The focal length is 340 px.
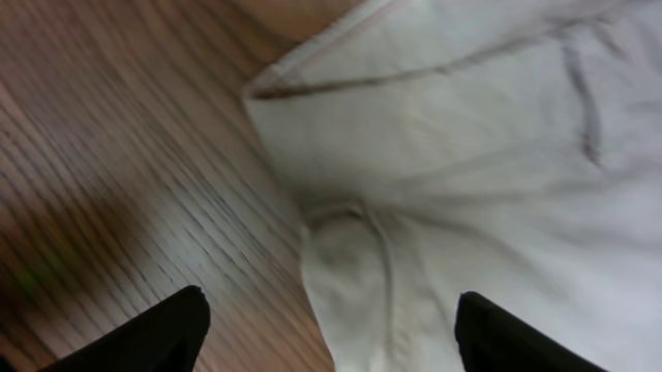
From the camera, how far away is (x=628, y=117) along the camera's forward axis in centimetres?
14.3

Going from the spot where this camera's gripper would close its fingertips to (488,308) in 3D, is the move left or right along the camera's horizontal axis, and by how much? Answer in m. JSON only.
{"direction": "right", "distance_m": 0.039}

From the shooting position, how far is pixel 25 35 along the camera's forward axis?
126 millimetres

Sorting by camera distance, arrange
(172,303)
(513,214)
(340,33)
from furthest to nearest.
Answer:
1. (513,214)
2. (340,33)
3. (172,303)

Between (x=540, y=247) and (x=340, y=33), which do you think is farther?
(x=540, y=247)

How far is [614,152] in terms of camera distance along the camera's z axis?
0.15 metres

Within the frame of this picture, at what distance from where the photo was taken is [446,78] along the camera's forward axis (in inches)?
5.34

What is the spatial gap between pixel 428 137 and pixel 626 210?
0.10 m

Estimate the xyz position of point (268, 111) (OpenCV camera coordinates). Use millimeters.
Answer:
(-26, -31, 136)

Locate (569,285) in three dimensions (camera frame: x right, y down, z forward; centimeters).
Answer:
(11.5, 4.8, 16.1)

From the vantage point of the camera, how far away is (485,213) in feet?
0.49

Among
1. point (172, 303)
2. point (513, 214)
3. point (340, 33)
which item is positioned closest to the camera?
point (172, 303)

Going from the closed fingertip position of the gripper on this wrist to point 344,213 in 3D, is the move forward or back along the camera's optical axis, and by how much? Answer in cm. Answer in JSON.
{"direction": "forward", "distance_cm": 5.2}

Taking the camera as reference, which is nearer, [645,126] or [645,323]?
[645,126]

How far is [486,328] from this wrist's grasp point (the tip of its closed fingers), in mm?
41

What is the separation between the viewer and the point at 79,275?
0.15 meters

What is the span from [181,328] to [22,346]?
0.457 feet

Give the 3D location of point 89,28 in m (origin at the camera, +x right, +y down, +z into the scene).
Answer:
(-0.092, -0.060, 0.126)

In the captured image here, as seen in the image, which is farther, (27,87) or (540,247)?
(540,247)

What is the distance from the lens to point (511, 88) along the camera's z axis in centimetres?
13.8

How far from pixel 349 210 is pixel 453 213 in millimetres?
47

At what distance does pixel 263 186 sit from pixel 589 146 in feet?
0.47

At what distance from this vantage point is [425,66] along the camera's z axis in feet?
0.44

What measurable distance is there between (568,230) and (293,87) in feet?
0.46

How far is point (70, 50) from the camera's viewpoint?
128 mm

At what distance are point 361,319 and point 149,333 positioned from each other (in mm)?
111

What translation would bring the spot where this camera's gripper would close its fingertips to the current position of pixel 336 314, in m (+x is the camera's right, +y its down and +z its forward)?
(0.003, 0.027, 0.064)
